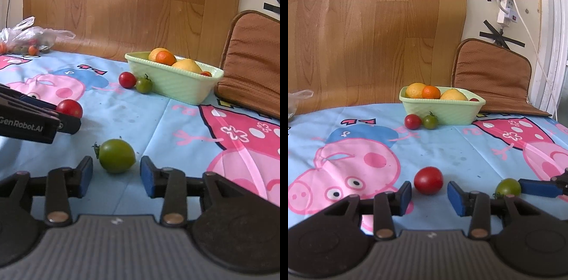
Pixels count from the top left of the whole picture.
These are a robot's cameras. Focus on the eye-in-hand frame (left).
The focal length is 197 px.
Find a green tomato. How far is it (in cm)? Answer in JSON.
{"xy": [117, 159], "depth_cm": 14.2}
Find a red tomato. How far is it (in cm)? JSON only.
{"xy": [69, 108], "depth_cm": 20.7}
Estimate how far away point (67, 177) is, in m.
0.096
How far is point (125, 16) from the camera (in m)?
0.511
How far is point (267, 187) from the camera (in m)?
0.143
